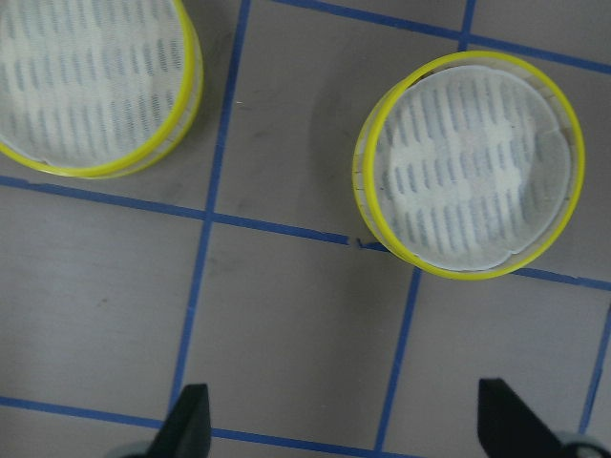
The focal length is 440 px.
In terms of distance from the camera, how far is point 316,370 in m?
0.494

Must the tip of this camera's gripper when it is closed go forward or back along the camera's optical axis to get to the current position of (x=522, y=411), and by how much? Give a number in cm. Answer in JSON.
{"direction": "back", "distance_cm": 3.9}

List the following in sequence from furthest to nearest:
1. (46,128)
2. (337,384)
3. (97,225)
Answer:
1. (337,384)
2. (97,225)
3. (46,128)

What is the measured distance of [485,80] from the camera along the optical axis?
45.9 centimetres

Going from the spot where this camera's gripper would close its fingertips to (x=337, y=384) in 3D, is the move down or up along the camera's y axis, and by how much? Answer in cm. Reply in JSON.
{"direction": "down", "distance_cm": 11.8}

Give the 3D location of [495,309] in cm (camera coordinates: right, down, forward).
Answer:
(21.1, 9.6, 50.3)

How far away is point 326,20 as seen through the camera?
0.464 m

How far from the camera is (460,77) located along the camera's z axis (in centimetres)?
45.4

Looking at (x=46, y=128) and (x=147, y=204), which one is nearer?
(x=46, y=128)

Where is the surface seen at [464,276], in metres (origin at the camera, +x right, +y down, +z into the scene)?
(0.151, 0.049, 0.434)

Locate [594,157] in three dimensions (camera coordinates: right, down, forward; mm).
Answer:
(320, -77, 496)

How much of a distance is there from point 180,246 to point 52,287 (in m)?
0.142

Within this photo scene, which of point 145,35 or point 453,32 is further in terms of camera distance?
point 453,32

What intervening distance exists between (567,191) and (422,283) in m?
0.175

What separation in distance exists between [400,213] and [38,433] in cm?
46.2

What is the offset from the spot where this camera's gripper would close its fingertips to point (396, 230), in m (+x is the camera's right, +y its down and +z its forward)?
(0.079, -0.055, 0.305)

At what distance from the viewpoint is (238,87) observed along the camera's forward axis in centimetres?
46.3

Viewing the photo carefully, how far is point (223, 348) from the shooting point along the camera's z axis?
48.6 cm

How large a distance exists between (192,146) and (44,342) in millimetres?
265

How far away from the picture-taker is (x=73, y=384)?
0.479 metres

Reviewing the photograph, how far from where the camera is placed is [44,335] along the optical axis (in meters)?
0.473

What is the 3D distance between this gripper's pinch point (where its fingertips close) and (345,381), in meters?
0.358

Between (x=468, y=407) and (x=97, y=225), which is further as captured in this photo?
(x=468, y=407)

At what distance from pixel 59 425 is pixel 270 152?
37.8 cm

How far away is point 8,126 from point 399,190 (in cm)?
37.7

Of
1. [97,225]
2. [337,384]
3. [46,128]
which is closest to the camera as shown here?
[46,128]

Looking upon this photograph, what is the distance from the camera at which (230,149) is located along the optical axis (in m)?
0.469
